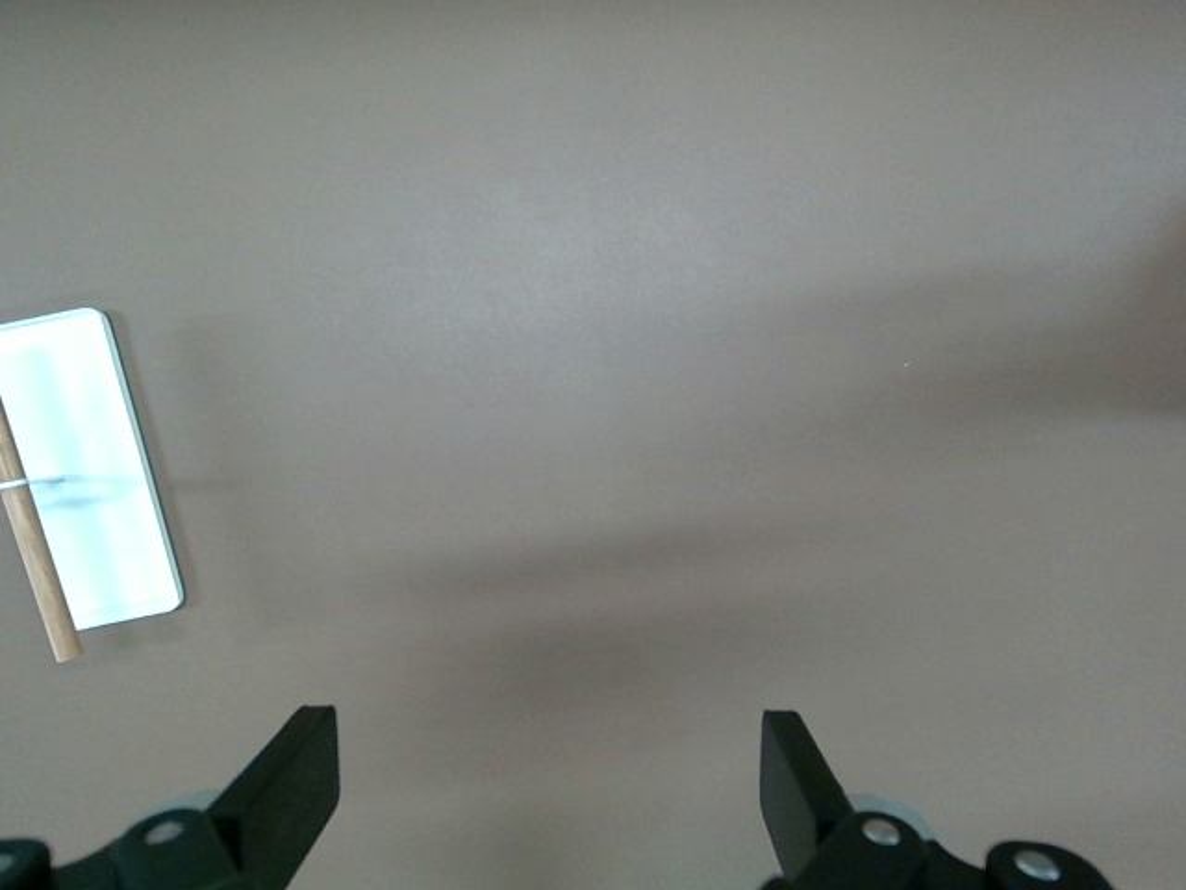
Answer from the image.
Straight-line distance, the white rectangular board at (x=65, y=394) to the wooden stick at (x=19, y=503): one hundred four millimetres.
